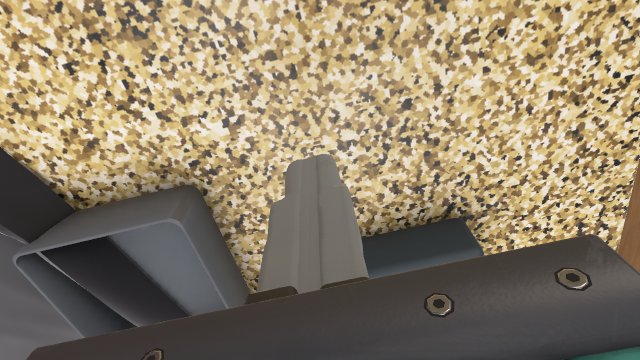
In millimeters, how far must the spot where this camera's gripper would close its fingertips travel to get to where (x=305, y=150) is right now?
120

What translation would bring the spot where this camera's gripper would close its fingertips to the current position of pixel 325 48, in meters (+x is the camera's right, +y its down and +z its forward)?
(0.006, -0.086, 0.082)

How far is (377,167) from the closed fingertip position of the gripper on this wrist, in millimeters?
137

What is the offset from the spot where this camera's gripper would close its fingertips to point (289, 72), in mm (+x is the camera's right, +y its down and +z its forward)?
(-19, -72, 88)

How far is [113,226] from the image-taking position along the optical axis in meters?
0.246

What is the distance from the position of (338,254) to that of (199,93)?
0.641ft

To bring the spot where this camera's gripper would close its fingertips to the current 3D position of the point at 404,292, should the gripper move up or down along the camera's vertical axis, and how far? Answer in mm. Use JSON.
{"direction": "down", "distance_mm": 21}

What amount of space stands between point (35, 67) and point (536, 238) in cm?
41.8

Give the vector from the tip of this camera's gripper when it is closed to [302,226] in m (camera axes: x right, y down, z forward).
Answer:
(-0.003, 0.015, -0.046)

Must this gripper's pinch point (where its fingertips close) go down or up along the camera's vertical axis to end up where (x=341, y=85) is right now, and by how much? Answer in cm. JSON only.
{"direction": "up", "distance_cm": 6.5}

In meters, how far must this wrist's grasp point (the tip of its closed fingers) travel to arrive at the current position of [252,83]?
0.121

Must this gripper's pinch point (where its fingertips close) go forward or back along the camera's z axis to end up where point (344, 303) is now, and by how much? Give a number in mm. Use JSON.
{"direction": "back", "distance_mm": 91}

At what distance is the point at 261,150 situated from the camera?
0.269 metres

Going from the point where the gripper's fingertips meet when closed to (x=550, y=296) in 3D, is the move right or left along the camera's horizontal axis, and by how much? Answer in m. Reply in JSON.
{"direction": "right", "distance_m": 0.037}

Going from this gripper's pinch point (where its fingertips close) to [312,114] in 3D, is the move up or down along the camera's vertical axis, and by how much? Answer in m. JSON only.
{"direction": "up", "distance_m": 0.046}

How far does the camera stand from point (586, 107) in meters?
0.262

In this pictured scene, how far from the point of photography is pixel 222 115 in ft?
0.835

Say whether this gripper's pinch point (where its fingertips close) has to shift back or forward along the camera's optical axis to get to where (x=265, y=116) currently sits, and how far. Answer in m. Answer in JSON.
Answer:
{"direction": "forward", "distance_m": 0.103}

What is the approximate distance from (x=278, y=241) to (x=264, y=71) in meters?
0.167

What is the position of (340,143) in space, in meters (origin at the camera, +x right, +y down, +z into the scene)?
(0.016, -0.028, 0.269)
